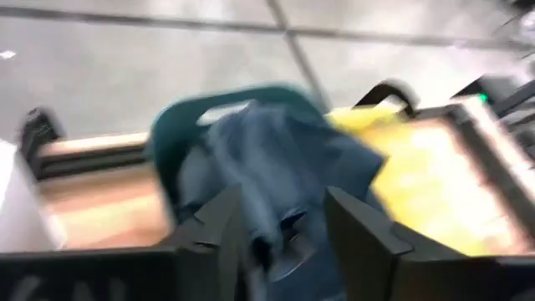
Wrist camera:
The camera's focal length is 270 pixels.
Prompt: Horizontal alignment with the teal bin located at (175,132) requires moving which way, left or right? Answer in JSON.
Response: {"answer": "left"}

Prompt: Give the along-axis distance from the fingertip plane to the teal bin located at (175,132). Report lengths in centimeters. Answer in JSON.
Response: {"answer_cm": 14.1}

